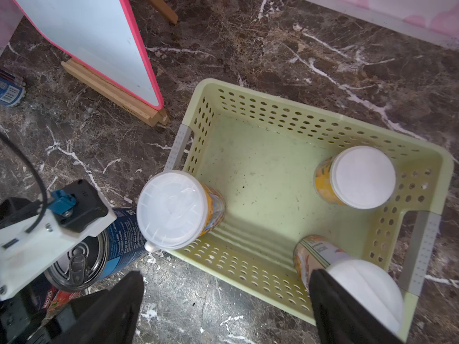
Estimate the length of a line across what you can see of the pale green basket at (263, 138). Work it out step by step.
Physical size: about 21.1 cm
Edge pixels: (271, 304), (327, 111)
Size in pixels = sqrt((327 - 271)^2 + (304 - 111)^2) = 201 px
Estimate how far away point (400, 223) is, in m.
0.23
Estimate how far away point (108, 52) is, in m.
0.24
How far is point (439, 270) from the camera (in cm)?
26.0
